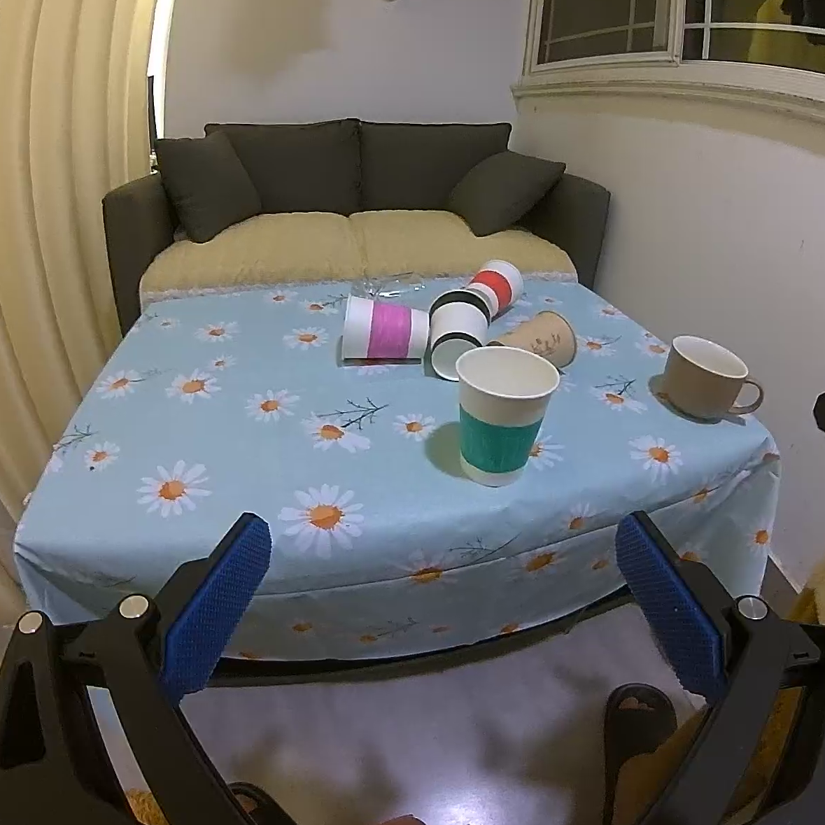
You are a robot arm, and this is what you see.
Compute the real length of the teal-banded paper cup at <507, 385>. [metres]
That's around 0.105 m.
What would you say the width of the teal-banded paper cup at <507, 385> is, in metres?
0.060 m wide.
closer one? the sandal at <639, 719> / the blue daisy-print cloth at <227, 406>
The blue daisy-print cloth is nearer.
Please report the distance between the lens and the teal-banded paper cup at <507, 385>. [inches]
Roughly 11.9 in from the viewpoint.
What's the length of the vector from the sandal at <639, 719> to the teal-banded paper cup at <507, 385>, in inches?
Around 21.8 in, point to point.
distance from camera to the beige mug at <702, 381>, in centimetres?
I'd estimate 41.0 cm.
